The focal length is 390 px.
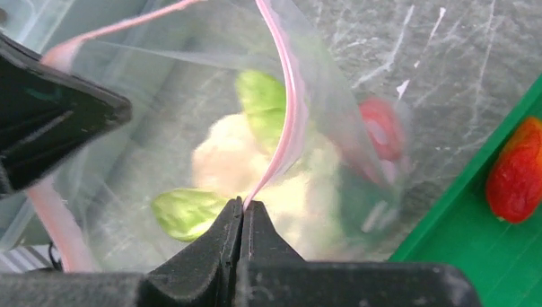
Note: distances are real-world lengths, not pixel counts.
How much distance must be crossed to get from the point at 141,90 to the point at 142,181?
0.457ft

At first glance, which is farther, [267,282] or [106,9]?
[106,9]

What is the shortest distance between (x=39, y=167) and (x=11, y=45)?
58 millimetres

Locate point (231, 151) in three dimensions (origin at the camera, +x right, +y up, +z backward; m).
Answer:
(-0.024, 0.001, -0.237)

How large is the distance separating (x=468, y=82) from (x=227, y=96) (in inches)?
12.85

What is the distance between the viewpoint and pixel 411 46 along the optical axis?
1.718 feet

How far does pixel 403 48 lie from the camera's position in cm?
52.7

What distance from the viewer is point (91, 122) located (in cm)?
20.8

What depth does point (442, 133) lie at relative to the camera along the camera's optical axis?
1.575 ft

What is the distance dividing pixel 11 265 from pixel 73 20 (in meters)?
0.414

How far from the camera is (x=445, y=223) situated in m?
0.445

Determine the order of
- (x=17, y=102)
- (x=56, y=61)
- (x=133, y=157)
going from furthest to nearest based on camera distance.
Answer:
(x=133, y=157)
(x=56, y=61)
(x=17, y=102)

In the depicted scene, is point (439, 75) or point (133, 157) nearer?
point (439, 75)

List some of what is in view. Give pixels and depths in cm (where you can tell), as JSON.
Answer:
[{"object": "red-orange fruit", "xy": [522, 169], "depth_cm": 39.8}, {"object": "zipper strip", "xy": [289, 100]}]

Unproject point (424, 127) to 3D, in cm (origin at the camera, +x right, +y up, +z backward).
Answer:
(19.1, 3.2, -48.8)

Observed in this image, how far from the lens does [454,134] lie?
1.561 feet

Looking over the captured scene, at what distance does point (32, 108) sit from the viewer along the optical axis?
177mm

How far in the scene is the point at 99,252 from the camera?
573 millimetres
